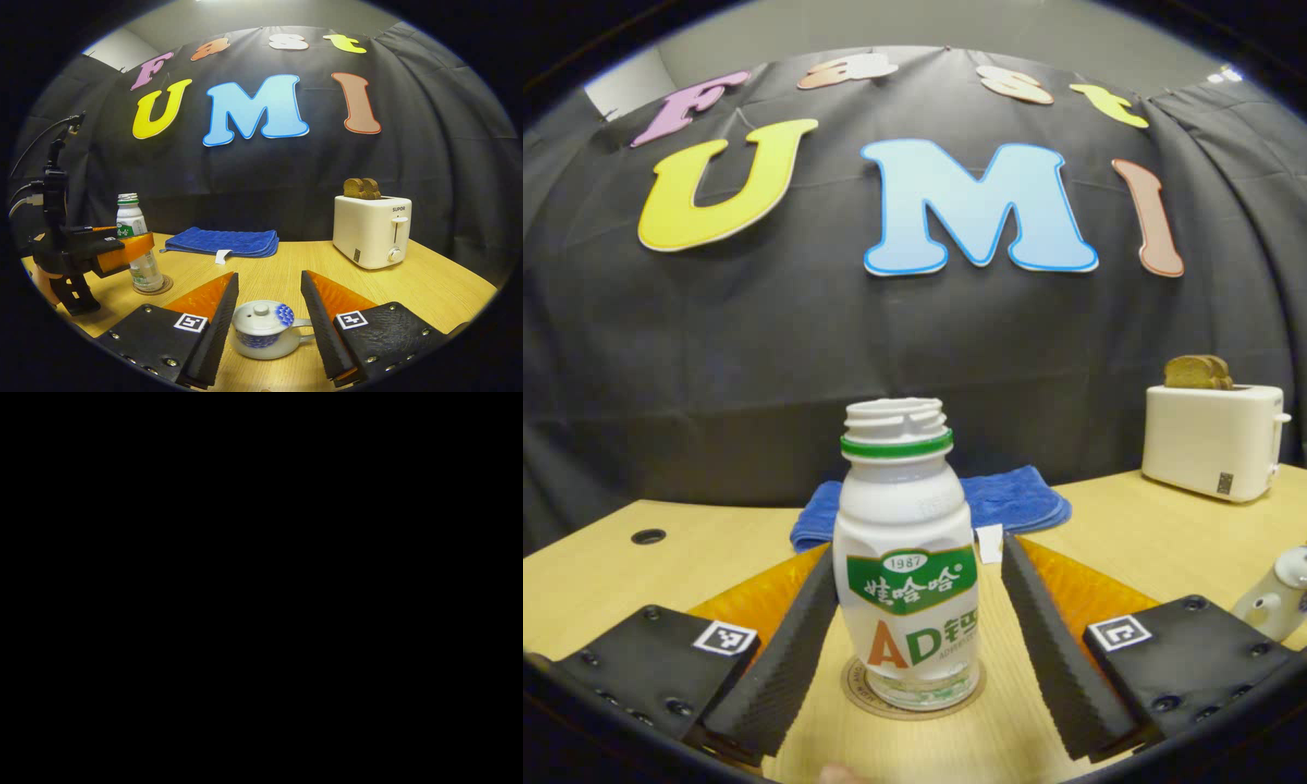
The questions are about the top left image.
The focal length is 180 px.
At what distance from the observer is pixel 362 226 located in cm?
29.0

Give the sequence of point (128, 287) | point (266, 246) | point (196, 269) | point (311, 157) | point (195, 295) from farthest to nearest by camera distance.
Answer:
point (311, 157) > point (266, 246) > point (196, 269) > point (128, 287) > point (195, 295)

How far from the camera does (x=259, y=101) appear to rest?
502 mm

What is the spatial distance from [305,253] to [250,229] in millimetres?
210

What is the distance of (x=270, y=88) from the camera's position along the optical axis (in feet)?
1.63

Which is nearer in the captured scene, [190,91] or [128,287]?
[128,287]

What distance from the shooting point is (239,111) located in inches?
20.06

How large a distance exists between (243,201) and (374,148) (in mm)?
494

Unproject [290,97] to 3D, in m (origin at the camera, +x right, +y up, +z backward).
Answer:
(0.095, 0.375, -0.491)

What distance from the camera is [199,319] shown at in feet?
0.20

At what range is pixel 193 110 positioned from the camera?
1.732ft

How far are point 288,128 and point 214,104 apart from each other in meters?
0.28

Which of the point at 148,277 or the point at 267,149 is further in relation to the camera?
the point at 267,149

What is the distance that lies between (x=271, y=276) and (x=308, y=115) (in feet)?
1.73

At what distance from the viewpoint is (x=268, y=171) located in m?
0.52

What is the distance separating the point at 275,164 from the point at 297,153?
7.8 centimetres

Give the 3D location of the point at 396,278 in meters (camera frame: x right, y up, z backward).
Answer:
(0.246, -0.168, -0.208)

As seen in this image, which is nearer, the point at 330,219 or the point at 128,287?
the point at 128,287

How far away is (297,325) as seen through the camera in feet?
0.35

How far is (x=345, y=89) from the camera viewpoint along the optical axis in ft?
1.55

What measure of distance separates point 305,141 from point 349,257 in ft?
1.28

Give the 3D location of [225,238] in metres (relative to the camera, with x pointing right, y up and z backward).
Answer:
(-0.108, -0.144, -0.501)

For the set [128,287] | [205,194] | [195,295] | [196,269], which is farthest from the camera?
[205,194]
